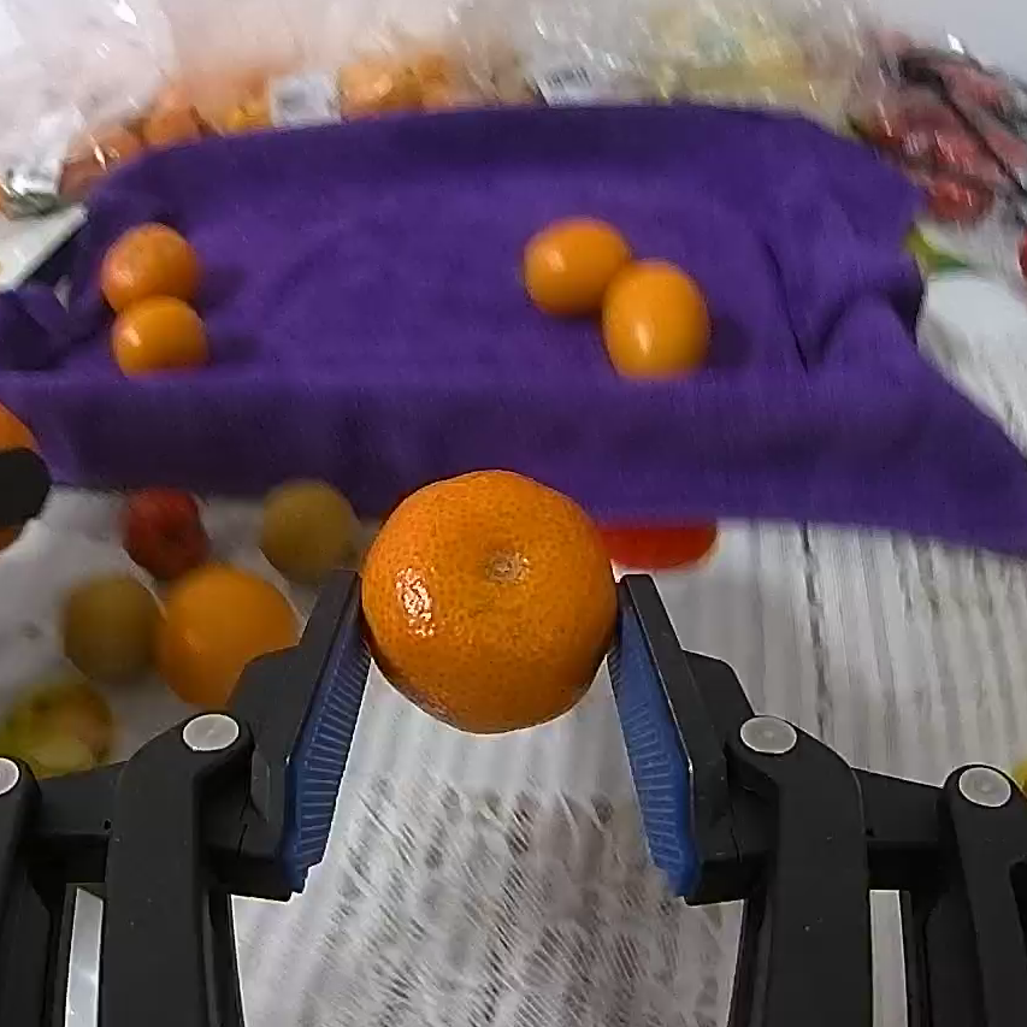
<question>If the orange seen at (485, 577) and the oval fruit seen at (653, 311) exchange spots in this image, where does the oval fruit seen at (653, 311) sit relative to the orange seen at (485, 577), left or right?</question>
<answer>left</answer>
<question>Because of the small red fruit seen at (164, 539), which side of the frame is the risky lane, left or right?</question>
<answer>left</answer>
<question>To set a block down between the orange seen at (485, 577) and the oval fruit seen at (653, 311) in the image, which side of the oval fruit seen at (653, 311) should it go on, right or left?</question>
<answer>left</answer>
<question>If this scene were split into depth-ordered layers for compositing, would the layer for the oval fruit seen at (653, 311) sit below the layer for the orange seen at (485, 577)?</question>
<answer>yes</answer>
